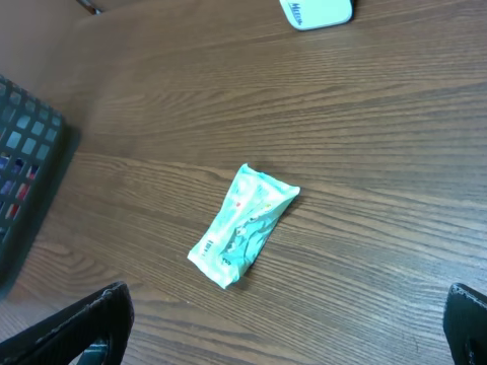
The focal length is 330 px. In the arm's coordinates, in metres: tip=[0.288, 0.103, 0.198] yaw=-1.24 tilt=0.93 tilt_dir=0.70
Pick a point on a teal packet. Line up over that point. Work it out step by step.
Teal packet: pixel (224, 252)
Going straight down, the gripper lands at: (398, 318)
Error right in the image ~ -0.153 m
Error up in the image ~ 0.059 m
Image right, in the arm's axes = (cos(yaw), sin(yaw)) = (cos(-1.24), sin(-1.24)) = (0.325, -0.946)
Image up, in the arm's axes = (-sin(yaw), cos(yaw)) = (0.946, 0.325)
Move = error right * image right + error up * image up = -0.153 * (0.325, -0.946) + 0.059 * (0.946, 0.325) = (0.006, 0.164) m
Target = tip + move = (0.288, 0.103) + (0.006, 0.164) = (0.294, 0.267) m
Length of the move = sqrt(0.006**2 + 0.164**2) = 0.164 m
Lined up before the move (within 0.02 m)? 0.164 >= 0.02, so no
